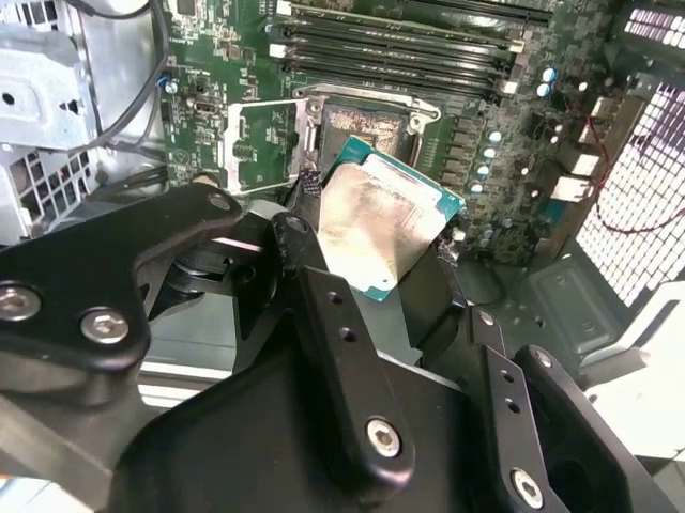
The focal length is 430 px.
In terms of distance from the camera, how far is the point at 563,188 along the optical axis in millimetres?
293

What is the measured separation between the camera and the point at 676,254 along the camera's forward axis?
0.219 meters

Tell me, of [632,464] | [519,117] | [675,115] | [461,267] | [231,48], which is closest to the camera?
[632,464]

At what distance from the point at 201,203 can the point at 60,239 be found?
3.4cm

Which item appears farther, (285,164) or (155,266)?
(285,164)

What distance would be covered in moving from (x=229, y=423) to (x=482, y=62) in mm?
279

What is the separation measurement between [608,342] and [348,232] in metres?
0.186

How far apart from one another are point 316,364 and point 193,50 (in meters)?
0.268

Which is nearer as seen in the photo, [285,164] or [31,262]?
[31,262]

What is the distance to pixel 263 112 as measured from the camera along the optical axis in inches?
11.67

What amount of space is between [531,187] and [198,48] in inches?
10.04

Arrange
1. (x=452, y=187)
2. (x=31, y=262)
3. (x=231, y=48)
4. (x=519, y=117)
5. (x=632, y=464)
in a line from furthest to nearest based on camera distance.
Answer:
(x=452, y=187), (x=519, y=117), (x=231, y=48), (x=632, y=464), (x=31, y=262)

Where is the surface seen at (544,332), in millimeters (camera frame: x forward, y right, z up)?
(284, 137, -53)

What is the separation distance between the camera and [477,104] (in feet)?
0.953

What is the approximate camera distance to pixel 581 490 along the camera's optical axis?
8.6 centimetres

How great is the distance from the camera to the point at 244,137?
1.008 feet

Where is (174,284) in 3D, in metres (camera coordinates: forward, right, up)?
(0.098, -0.038, -0.007)

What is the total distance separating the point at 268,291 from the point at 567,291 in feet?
0.814

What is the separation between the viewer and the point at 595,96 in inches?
10.75

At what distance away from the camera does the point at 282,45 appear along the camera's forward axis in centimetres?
25.6

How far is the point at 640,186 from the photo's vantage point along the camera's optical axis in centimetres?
24.9

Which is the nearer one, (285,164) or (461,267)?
(285,164)

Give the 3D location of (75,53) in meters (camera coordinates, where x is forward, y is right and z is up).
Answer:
(0.218, -0.138, 0.104)
